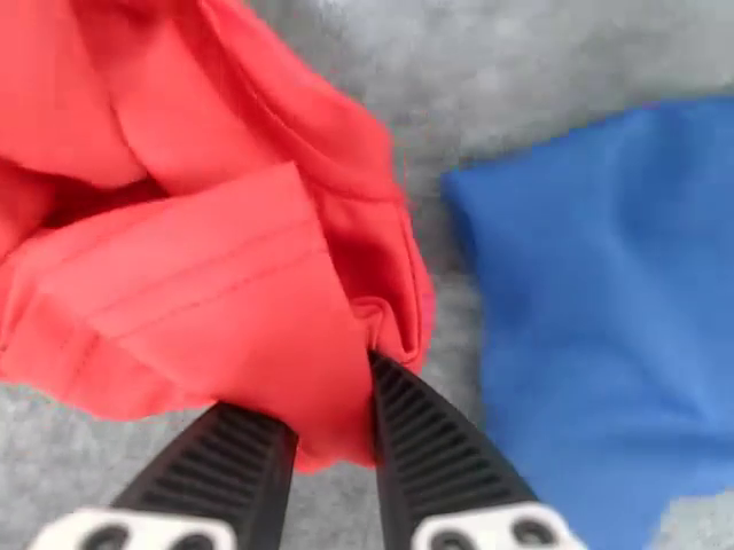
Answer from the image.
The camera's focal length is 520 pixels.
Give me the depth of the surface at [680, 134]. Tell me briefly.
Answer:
6.7 inches, roughly.
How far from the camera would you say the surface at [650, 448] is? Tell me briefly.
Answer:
About 7.4 inches from the camera.
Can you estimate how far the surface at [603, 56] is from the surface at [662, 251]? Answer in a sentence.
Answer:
That's roughly 2.7 inches.
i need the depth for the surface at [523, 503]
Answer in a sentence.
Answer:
I'd say 3.2 inches.
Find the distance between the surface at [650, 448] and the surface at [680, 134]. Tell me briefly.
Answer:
Roughly 4.3 inches.
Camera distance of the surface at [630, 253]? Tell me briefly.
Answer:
6.9 inches from the camera.
